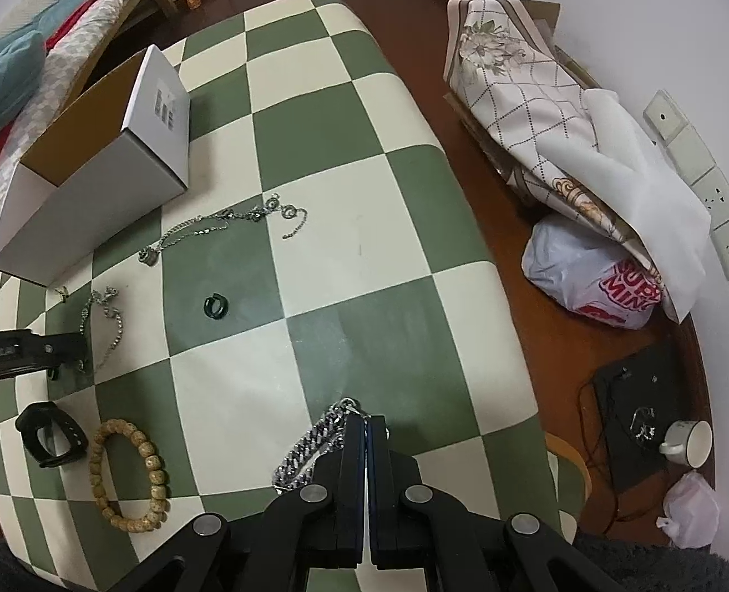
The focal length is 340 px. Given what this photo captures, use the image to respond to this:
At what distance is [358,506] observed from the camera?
7.3cm

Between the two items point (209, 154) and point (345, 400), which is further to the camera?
point (209, 154)

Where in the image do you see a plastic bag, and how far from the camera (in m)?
(595, 277), 0.458 m

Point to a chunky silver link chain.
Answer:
(312, 449)

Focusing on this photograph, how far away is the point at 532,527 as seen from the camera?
0.184 feet

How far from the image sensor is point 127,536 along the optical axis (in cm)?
14.3

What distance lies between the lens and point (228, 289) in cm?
17.9

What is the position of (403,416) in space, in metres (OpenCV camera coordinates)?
(0.018, 0.055, 0.150)

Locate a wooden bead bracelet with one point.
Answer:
(132,477)

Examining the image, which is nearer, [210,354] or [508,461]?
[508,461]

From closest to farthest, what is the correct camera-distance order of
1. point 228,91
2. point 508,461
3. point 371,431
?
point 371,431 → point 508,461 → point 228,91

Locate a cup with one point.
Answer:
(689, 444)

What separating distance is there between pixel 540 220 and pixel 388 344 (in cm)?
55.1

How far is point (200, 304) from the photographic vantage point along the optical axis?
179 millimetres

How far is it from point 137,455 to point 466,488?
191 millimetres

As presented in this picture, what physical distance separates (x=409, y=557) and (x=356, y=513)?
0.017 metres

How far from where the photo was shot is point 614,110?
36.5 cm

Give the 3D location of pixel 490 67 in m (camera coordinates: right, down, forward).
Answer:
(0.219, -0.416, 0.482)

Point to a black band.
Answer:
(51, 433)

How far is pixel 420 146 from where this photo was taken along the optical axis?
0.191 m

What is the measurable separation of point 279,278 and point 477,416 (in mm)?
121

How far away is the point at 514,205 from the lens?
65.3 cm
